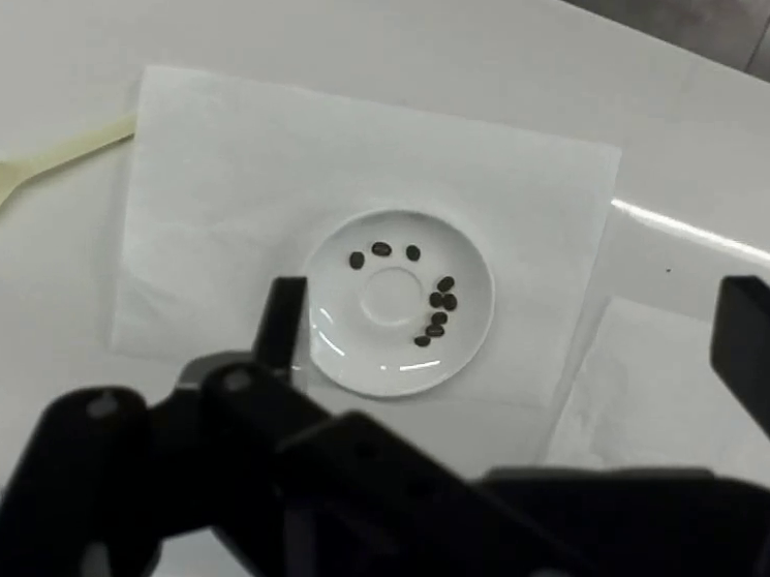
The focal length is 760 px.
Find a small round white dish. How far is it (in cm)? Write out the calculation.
Pixel: (401, 283)
Opposite edges: (397, 209), (405, 394)
Size in pixels = √((405 − 397)² + (394 − 209)²) = 185 px
True size ≈ 11.6 cm
Distance = focal length × true size / size in pixels = 760 × 11.6 / 185 = 47.7 cm
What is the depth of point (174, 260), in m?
0.439
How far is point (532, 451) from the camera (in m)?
0.498
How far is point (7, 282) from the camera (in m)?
0.438
